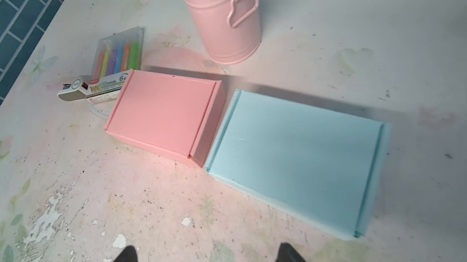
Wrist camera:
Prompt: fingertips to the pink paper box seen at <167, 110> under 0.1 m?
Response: No

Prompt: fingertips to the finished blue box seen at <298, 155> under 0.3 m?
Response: Yes

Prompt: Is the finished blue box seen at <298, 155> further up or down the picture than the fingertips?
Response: Up

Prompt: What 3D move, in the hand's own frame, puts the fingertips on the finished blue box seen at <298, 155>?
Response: Right by 0.097 m; down by 0.023 m; forward by 0.116 m

